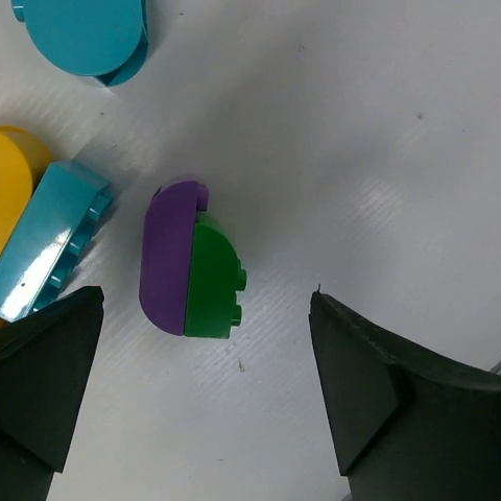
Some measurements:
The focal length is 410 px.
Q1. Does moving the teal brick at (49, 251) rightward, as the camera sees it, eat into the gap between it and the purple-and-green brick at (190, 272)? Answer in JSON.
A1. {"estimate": "yes"}

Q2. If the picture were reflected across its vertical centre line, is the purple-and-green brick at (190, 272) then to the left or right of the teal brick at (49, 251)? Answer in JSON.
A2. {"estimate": "left"}

